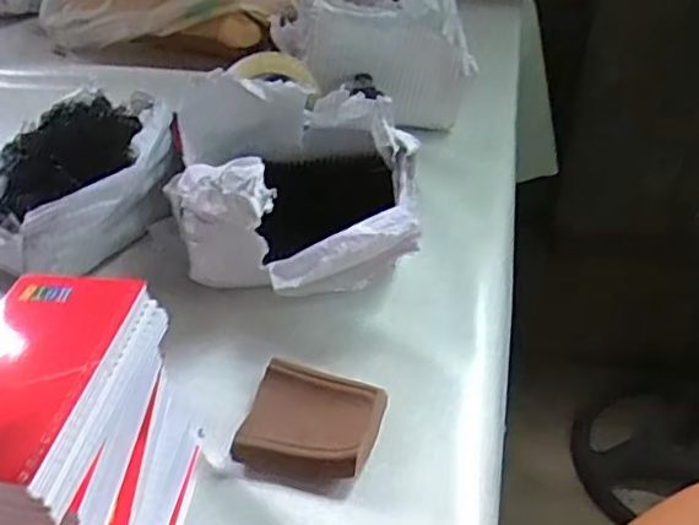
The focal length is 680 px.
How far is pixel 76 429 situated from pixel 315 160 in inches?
14.92

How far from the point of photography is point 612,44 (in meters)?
1.192

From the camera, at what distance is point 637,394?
160.2 centimetres

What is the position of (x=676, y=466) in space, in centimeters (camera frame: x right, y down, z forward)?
(65.8, 41.1, 137.4)

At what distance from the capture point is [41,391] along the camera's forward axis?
1.110 ft

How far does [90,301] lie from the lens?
384 mm

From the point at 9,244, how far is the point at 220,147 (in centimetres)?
20.1

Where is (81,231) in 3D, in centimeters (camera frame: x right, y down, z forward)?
(-22.8, -2.7, 58.0)

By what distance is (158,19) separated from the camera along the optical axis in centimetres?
94.0

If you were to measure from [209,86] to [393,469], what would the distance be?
0.363 meters

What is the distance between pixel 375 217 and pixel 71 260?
0.265 meters

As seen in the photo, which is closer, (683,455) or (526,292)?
(683,455)

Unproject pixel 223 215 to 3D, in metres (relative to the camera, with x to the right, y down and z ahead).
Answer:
(-0.099, -0.037, 0.536)

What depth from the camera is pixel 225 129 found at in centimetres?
63.3

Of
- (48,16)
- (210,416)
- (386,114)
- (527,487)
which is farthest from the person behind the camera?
(527,487)

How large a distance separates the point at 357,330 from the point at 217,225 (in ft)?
0.463

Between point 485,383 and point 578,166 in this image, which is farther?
point 578,166

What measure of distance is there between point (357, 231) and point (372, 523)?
21.9 centimetres

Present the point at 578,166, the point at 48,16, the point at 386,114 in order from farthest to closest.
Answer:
1. the point at 578,166
2. the point at 48,16
3. the point at 386,114

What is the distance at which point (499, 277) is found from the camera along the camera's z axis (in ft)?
2.058

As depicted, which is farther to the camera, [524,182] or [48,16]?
[524,182]

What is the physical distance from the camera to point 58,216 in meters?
0.559

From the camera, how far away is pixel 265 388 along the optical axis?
1.620ft
